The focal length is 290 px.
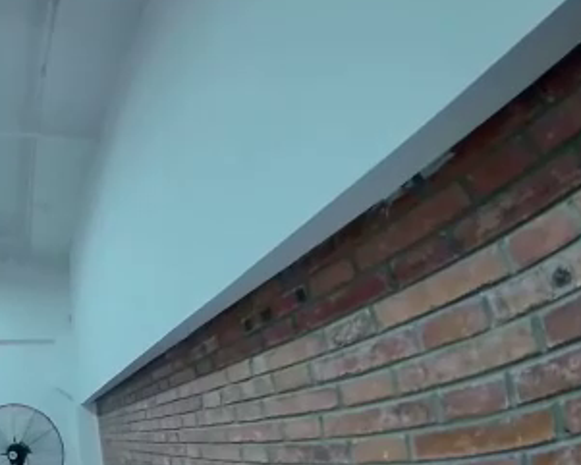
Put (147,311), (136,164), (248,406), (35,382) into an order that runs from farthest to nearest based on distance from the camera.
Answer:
1. (35,382)
2. (136,164)
3. (147,311)
4. (248,406)

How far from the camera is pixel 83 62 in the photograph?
1469mm

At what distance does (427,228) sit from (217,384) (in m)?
0.700

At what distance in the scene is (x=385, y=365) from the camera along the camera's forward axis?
1.702 feet

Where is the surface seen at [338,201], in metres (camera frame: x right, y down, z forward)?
(0.076, -0.049, 0.502)

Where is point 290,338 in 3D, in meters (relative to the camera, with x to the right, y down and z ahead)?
(0.010, 0.240, 0.671)

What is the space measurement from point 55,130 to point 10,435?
2.299 meters

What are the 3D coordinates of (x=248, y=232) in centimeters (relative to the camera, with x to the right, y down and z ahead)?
(-8.5, -0.1, 61.6)

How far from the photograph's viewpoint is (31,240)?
84.92 inches

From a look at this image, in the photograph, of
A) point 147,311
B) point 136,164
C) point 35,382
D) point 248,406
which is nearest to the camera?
point 248,406

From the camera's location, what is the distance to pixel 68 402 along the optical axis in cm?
173.3

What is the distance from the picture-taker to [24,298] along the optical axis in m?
1.985

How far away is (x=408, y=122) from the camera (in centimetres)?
43.0

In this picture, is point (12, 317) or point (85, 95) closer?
point (85, 95)

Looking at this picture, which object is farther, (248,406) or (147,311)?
(147,311)

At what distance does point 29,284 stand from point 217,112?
2.816m

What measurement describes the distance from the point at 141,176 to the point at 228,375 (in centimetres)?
85.3

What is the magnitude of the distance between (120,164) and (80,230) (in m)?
1.217

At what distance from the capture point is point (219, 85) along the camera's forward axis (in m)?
0.775

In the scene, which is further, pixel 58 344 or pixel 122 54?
pixel 58 344

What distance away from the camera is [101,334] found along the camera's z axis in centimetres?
134.3

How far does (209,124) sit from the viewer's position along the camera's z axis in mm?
786

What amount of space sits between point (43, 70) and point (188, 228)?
1.630m
